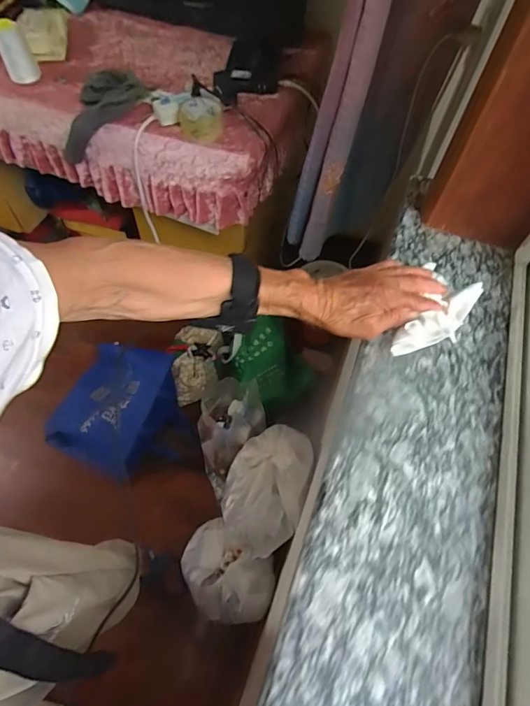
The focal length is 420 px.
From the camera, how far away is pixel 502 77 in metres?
0.355

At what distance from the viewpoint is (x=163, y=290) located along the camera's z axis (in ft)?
1.119

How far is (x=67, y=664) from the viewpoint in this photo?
1.481 feet

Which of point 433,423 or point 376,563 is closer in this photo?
point 376,563

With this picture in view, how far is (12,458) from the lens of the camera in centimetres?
121.0

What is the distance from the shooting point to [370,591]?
30.9 cm

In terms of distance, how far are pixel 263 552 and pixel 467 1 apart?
107.8 centimetres

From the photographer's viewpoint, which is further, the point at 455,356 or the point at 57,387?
the point at 57,387

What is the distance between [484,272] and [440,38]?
412mm

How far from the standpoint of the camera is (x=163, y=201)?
90.5 cm

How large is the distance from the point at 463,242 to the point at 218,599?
88.6 centimetres

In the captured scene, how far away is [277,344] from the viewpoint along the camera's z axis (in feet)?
4.231

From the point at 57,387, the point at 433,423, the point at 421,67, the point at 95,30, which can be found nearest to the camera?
the point at 433,423

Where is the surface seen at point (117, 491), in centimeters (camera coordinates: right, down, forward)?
(-43.8, 41.3, 123.5)

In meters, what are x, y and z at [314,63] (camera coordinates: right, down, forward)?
(0.116, -0.671, 0.962)

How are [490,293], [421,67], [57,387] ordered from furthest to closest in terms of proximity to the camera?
[57,387] → [421,67] → [490,293]

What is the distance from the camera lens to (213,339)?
1.341m

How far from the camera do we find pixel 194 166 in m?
0.830

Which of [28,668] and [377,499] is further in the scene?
[28,668]

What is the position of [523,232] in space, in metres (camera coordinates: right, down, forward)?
(0.298, -0.139, 0.479)

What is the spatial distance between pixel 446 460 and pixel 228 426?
757 mm

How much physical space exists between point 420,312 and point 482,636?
0.902ft

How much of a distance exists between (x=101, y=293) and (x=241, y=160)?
0.595 meters
